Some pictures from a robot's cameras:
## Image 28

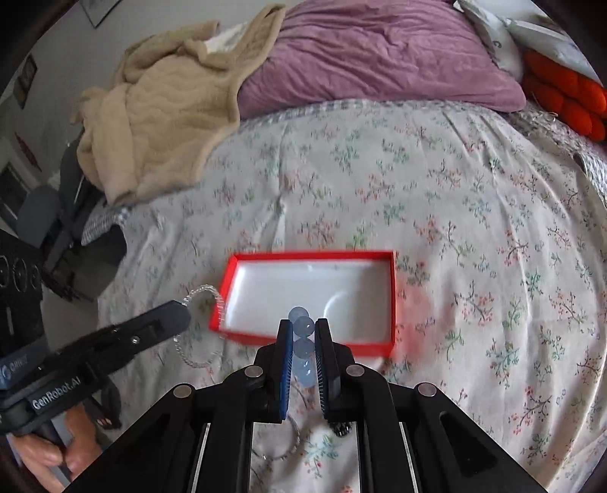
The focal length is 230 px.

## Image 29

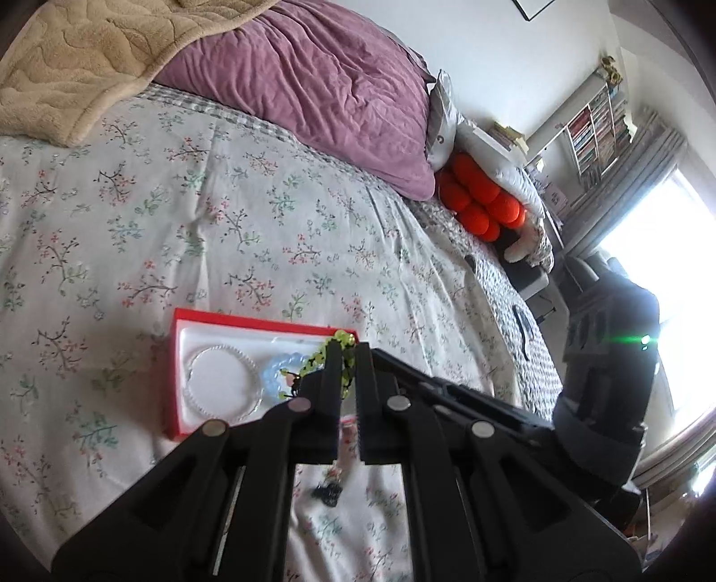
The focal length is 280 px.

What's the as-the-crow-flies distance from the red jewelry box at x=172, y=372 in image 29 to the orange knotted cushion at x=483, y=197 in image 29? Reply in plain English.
Somewhere around 985 mm.
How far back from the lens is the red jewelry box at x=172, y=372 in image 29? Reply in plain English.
Around 149 mm.
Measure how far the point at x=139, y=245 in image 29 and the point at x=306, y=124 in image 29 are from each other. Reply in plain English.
About 444 mm.
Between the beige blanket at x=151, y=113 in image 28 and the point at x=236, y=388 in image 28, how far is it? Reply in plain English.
My estimate is 830 mm.
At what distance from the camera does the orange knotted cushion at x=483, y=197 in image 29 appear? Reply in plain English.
Roughly 848 mm from the viewpoint.
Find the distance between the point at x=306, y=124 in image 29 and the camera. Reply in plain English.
Maybe 520 mm.
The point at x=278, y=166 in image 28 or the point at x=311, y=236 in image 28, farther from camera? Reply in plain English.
The point at x=278, y=166 in image 28 is further.
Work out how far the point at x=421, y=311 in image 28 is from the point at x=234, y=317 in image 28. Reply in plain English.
Around 201 mm.
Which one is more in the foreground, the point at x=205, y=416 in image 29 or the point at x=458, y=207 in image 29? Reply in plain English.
Should be the point at x=205, y=416 in image 29.
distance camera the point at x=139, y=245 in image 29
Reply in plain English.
Roughly 218 mm.
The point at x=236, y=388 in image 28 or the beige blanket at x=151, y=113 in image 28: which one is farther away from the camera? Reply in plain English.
Looks like the beige blanket at x=151, y=113 in image 28.
